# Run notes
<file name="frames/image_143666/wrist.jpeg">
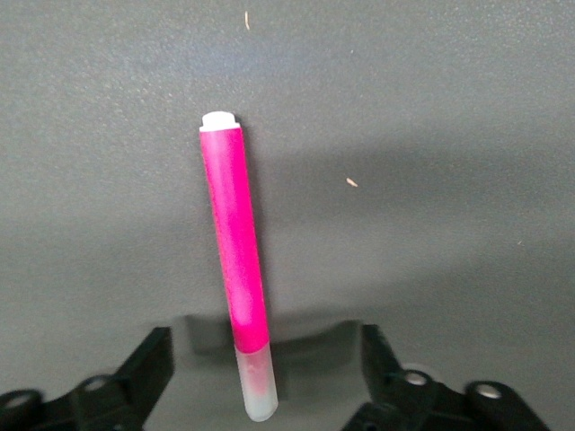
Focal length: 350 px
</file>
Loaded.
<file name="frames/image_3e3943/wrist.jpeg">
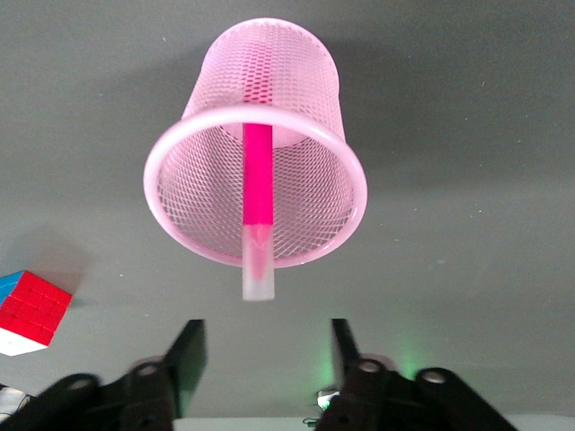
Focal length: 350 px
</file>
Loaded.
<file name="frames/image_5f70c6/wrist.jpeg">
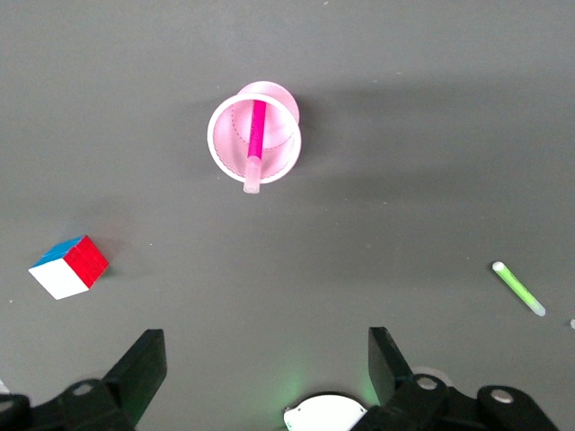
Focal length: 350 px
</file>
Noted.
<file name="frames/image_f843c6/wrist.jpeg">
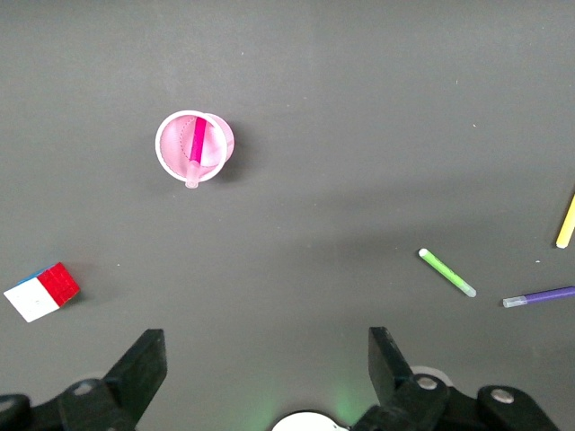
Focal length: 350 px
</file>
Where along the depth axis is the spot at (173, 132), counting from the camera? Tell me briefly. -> Its depth is about 47.4 centimetres.
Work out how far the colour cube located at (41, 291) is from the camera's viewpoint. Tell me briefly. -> Its depth is about 53.1 centimetres.
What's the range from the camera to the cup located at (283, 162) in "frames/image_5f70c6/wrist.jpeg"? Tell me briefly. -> 36.4 centimetres from the camera.
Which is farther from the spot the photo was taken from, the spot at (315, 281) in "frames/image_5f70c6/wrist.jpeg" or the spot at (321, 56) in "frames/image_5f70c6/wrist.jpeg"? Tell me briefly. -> The spot at (315, 281) in "frames/image_5f70c6/wrist.jpeg", it's more distant.
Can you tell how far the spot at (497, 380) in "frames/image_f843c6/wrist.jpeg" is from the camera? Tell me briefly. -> Roughly 67.6 centimetres from the viewpoint.
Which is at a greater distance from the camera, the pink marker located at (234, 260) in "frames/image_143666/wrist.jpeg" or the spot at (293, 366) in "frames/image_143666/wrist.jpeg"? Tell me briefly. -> That would be the spot at (293, 366) in "frames/image_143666/wrist.jpeg".
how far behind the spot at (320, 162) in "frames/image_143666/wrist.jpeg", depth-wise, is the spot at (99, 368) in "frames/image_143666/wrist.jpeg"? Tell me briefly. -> Close to 2.8 centimetres.
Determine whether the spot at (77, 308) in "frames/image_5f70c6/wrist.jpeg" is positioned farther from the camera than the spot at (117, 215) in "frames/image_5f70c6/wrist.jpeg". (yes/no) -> yes
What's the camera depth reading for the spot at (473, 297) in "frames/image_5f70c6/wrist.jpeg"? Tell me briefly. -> About 54.7 centimetres from the camera.
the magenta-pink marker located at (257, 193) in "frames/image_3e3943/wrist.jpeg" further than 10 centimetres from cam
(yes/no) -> yes
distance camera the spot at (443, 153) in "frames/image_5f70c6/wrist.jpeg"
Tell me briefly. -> Around 43.4 centimetres.
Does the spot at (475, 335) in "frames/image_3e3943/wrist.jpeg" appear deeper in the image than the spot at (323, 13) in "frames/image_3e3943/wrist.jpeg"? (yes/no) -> yes
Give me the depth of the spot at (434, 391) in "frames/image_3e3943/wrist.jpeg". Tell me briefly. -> 9.9 centimetres or so.
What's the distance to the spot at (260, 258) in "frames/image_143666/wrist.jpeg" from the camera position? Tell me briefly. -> Looks like 15.5 centimetres.
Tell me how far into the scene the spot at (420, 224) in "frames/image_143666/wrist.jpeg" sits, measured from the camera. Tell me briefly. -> Close to 14.9 centimetres.
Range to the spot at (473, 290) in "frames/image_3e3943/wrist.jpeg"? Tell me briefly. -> The camera is 36.9 centimetres from the spot at (473, 290) in "frames/image_3e3943/wrist.jpeg".
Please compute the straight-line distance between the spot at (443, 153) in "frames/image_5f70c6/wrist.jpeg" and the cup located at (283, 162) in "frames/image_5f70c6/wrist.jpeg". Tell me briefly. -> About 21.2 centimetres apart.
